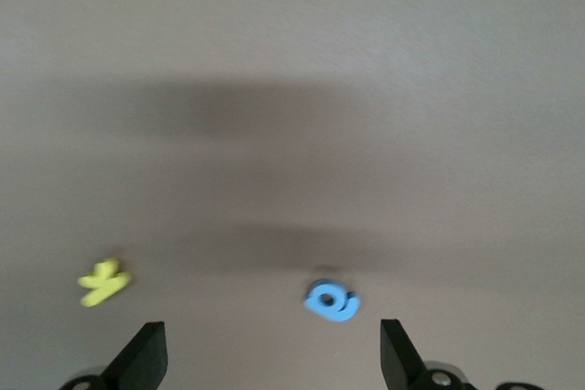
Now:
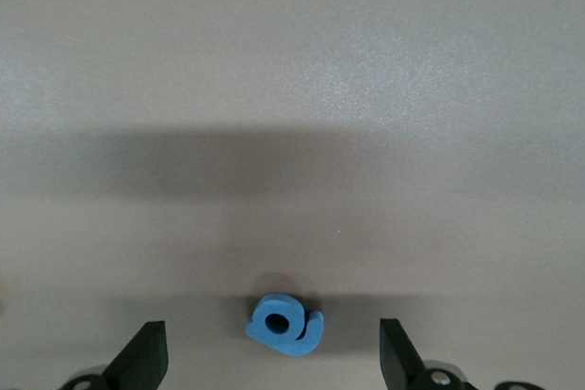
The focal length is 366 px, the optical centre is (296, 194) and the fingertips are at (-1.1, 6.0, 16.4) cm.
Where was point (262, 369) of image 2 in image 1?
[314, 327]
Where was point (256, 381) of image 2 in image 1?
[308, 336]
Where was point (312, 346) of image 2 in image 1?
[351, 314]
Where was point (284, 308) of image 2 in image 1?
[331, 290]
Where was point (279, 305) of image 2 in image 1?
[328, 288]
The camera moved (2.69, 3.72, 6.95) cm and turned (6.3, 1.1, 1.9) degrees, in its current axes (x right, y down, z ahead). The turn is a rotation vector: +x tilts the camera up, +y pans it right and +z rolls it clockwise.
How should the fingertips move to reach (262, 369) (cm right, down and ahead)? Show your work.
Same point in image 1: (314, 327)
Lens distortion: small
With the camera's turn undone = (314, 327) rotated by (-6.3, -1.1, -1.9) degrees = (313, 374)
Disparity in x = 313 − 262 = 51 px
Pixels from centre = 313 − 296 = 17 px
Depth = (focal length × move right − pixels from centre × move ahead) ÷ disparity = (366 × 2.69 − 17 × 6.95) ÷ 51 = (984.54 − 118.15) ÷ 51 = 866.39 ÷ 51 = 17.0 cm
Right of the camera = (x − centre x) × depth ÷ focal length = (262 − 296) × 17.0 ÷ 366 = -1.6 cm
Down from the camera = (y − centre y) × depth ÷ focal length = (369 − 194) × 17.0 ÷ 366 = 8.1 cm
Offset = (right, down, depth) − fingertips = (-1.6, 8.1, 17.0) − (-1.1, 6.0, 16.4) = (-0.5, 2.1, 0.6) cm
Is that point where the fingertips would close? no
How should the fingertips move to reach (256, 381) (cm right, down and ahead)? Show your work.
Same point in image 1: (308, 336)
Lens distortion: small
With the camera's turn undone = (308, 336) rotated by (-6.3, -1.1, -1.9) degrees = (307, 384)
Disparity in x = 307 − 256 = 51 px
Pixels from centre = 307 − 296 = 11 px
Depth = (focal length × move right − pixels from centre × move ahead) ÷ disparity = (366 × 2.69 − 11 × 6.95) ÷ 51 = (984.54 − 76.45) ÷ 51 = 908.09 ÷ 51 = 17.8 cm
Right of the camera = (x − centre x) × depth ÷ focal length = (256 − 296) × 17.8 ÷ 366 = -1.9 cm
Down from the camera = (y − centre y) × depth ÷ focal length = (381 − 194) × 17.8 ÷ 366 = 9.1 cm
Offset = (right, down, depth) − fingertips = (-1.9, 9.1, 17.8) − (-1.1, 6.0, 16.4) = (-0.8, 3.1, 1.4) cm
Is that point where the fingertips would close? no
